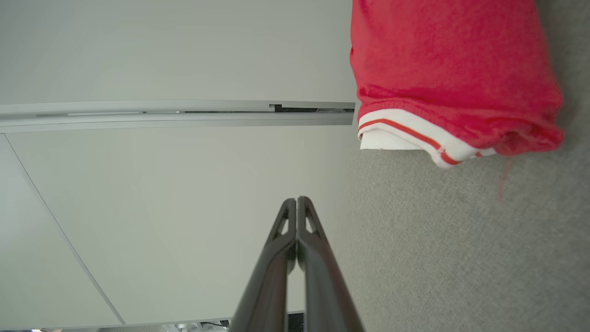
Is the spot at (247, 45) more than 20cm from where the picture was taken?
yes
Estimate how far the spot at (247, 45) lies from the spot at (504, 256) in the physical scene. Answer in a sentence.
The straight-line distance between the spot at (504, 256) and the spot at (247, 45) is 47.7cm.
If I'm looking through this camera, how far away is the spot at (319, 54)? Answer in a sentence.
The range from the camera to the spot at (319, 54) is 44.5cm.
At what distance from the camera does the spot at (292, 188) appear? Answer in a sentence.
In camera coordinates, the spot at (292, 188) has a depth of 59.1cm.
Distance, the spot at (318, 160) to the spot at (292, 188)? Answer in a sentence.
The spot at (292, 188) lies at a distance from the spot at (318, 160) of about 10.2cm.
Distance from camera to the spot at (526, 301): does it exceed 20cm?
no
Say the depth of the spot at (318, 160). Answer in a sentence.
The spot at (318, 160) is at a depth of 56.0cm.
